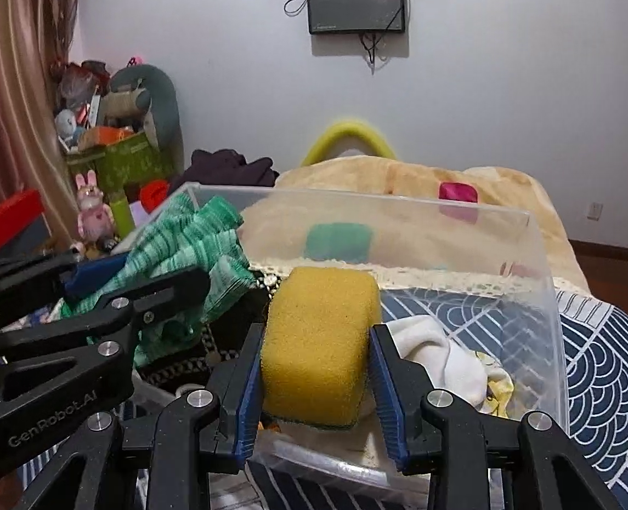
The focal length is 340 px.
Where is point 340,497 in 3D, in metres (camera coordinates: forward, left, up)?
(0.136, -0.013, -0.120)

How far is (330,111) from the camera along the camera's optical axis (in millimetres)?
1424

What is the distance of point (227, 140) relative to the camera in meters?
1.625

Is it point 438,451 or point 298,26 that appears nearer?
point 438,451

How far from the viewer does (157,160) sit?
1549 millimetres

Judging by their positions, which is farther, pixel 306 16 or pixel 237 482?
pixel 306 16

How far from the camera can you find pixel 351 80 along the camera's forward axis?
1319mm

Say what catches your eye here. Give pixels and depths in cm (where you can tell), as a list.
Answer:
- tablecloth (615, 383)
- clear bin (551, 317)
- cloth (440, 356): 14.4 cm
- sponge (318, 344): 10.2 cm
- bed (505, 196): 63.9 cm

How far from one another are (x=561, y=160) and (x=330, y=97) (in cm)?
110.9

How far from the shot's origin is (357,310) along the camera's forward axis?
115 millimetres

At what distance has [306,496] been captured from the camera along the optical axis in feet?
0.456

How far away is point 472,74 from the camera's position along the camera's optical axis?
115.1 cm

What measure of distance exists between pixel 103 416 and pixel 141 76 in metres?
1.851

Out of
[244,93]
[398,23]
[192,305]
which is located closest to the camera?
[192,305]

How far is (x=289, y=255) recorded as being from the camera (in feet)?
0.861

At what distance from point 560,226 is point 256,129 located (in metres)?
1.376

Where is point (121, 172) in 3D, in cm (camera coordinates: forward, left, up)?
(135.6, 88.8, 37.8)
